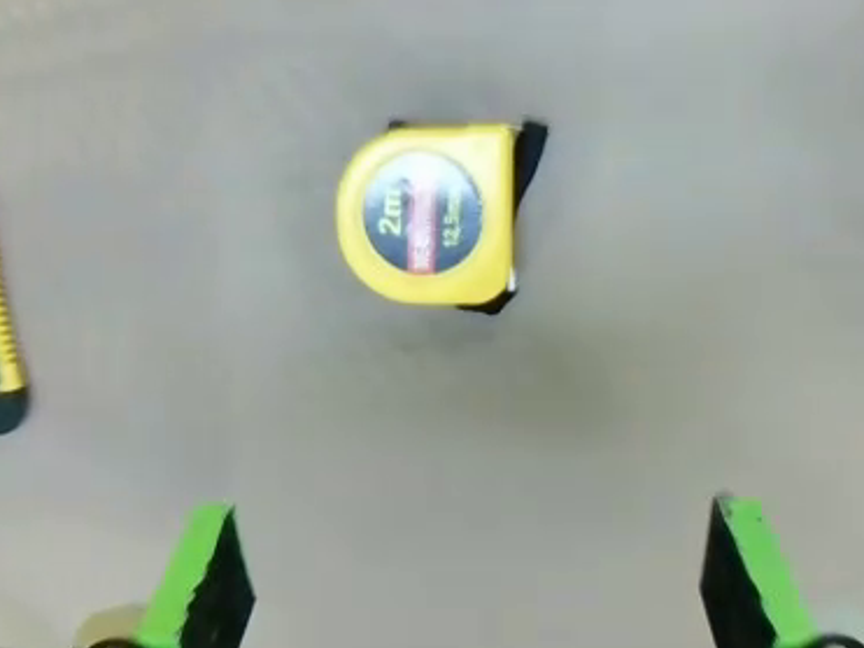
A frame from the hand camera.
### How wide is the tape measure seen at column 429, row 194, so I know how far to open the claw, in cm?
5.8 cm

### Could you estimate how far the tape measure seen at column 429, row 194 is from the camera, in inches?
10.7 in

